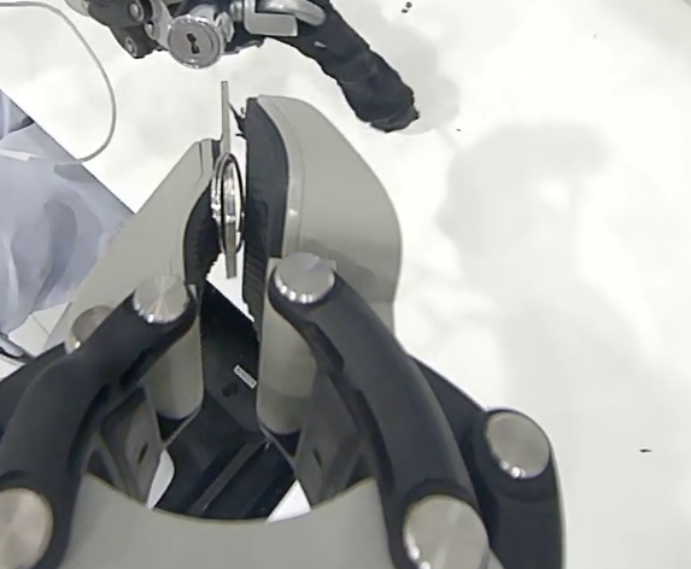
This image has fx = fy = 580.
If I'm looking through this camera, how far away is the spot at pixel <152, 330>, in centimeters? ~8.1 cm.
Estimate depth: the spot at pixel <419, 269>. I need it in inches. ~18.7 in.
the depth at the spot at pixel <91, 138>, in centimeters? ~54.3 cm.
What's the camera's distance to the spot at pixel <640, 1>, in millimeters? ~397 mm.
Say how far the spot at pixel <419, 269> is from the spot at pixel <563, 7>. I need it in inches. ~8.8 in.
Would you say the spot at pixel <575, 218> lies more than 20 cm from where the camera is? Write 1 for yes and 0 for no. 1
